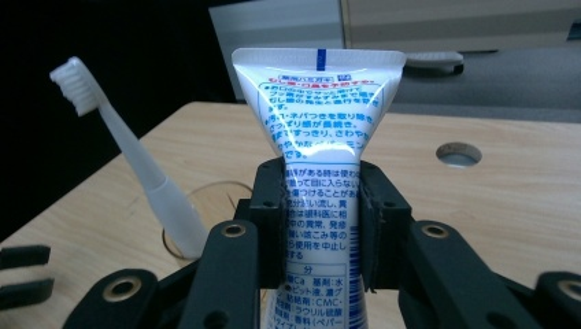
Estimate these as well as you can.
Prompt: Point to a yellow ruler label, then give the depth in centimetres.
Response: I don't see a yellow ruler label.

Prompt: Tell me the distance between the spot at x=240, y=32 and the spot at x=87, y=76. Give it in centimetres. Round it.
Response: 150 centimeters or so.

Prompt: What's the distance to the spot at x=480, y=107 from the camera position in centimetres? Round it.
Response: Looks like 134 centimeters.

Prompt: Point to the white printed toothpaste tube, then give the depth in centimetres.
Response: x=321, y=170, 9 centimeters

